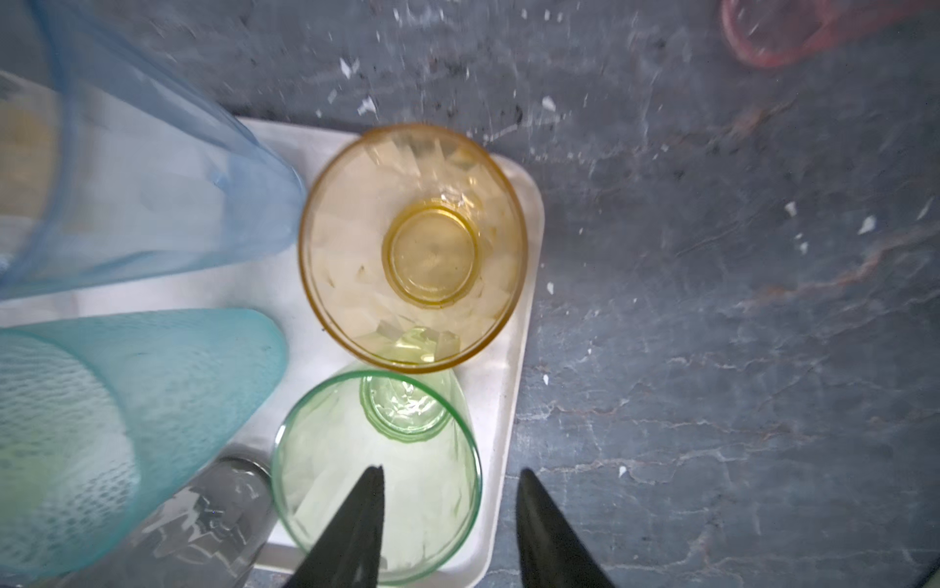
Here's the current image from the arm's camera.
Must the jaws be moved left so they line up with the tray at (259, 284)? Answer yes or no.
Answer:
Yes.
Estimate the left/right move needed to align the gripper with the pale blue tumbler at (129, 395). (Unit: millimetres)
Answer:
Left 108 mm.
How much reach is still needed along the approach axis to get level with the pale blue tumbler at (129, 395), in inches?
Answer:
Roughly 0.8 in.
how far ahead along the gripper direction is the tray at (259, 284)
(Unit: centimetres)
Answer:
Roughly 13.1 cm.
